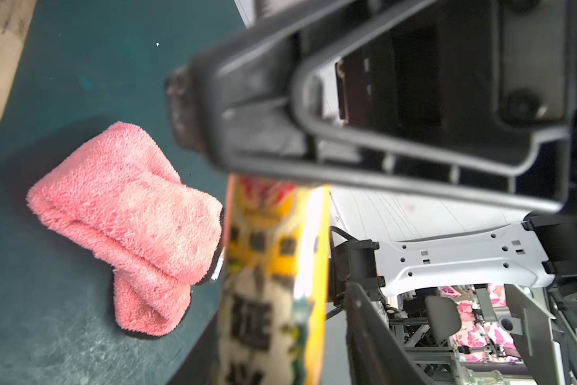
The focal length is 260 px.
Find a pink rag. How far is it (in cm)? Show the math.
Location: (114, 199)
Edge pixels: (78, 148), (190, 290)
Size in pixels = sqrt((190 - 78)^2 + (290 - 148)^2) = 181 px
Actual size: about 13.0 cm
Distance = focal length * actual size / size in pixels = 260 * 13.0 / 181 = 18.7 cm
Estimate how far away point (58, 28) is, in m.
0.225
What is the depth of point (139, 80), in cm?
28.4
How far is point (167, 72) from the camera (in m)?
0.321
